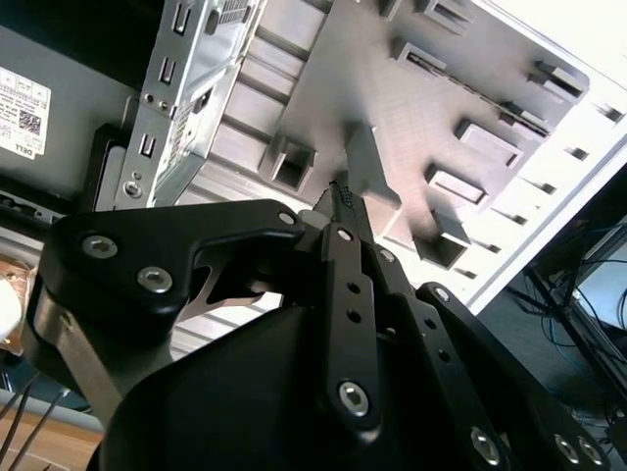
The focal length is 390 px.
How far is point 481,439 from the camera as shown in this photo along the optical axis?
68 millimetres

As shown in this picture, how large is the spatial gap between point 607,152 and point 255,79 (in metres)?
0.326

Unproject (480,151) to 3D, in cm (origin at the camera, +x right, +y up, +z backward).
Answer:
(14.8, 7.1, -34.0)

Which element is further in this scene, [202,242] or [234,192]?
[234,192]

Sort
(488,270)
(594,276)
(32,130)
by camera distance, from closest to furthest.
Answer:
(32,130)
(488,270)
(594,276)

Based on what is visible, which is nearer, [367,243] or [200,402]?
[200,402]

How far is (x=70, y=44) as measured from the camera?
0.189m

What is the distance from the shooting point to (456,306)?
11.8 centimetres

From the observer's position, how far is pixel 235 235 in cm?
10.0

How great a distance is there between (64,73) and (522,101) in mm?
329

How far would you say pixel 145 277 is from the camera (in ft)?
0.248

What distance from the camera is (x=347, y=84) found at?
324mm

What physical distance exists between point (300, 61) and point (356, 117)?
0.066 metres

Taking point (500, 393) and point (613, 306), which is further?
point (613, 306)

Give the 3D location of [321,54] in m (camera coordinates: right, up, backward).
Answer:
(0.008, 0.144, -0.312)

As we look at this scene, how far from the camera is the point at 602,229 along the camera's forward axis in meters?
1.111

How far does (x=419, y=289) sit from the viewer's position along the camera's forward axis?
12.3 cm

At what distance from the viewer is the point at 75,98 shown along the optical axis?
18.7 cm

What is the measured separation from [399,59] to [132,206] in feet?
0.706

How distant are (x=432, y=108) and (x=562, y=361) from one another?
5.677 feet

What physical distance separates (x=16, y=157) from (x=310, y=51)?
220 millimetres

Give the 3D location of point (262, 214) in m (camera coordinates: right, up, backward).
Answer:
(-0.015, 0.005, -0.113)

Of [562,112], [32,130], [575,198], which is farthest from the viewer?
[575,198]
